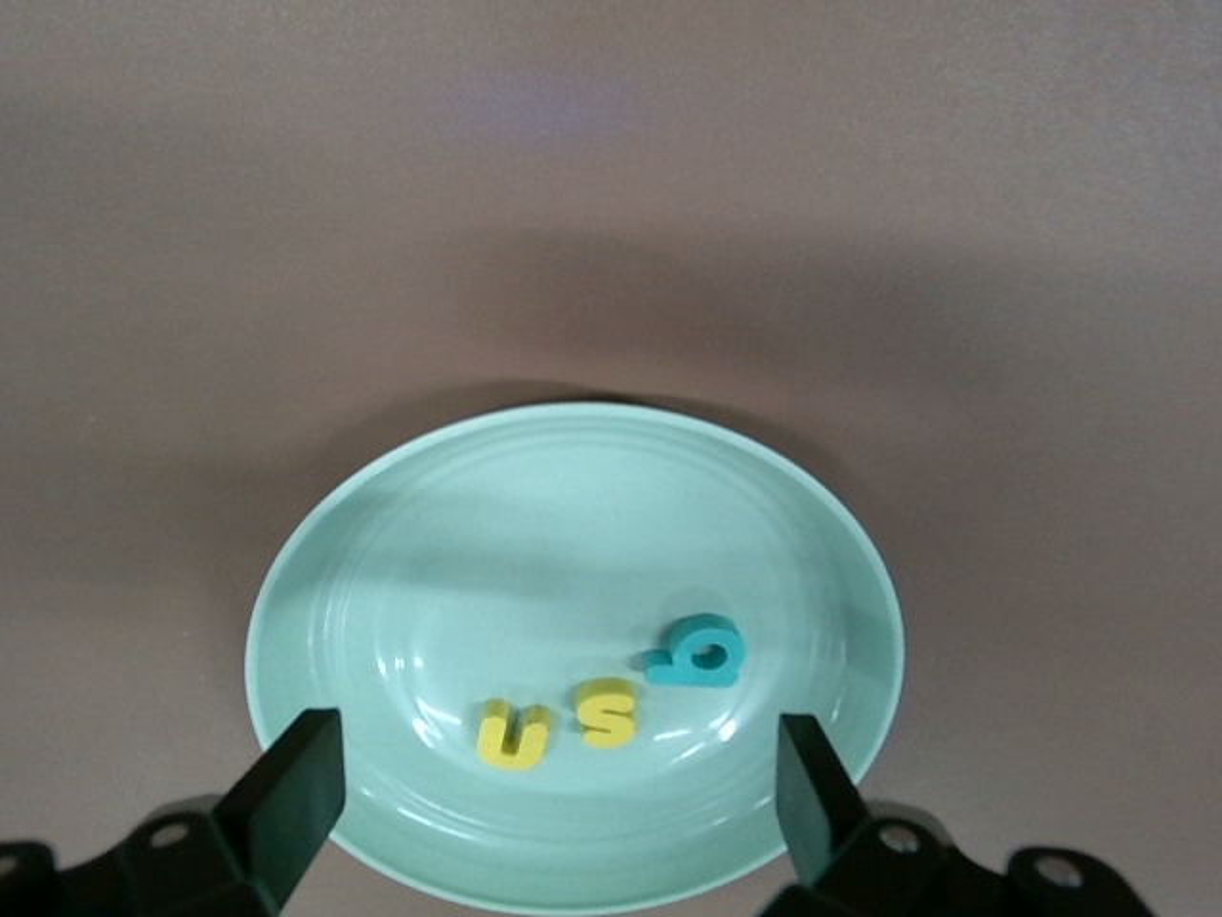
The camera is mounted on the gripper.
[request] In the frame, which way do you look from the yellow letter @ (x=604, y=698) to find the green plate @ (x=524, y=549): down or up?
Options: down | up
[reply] up
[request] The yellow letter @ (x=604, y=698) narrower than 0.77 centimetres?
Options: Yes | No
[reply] No
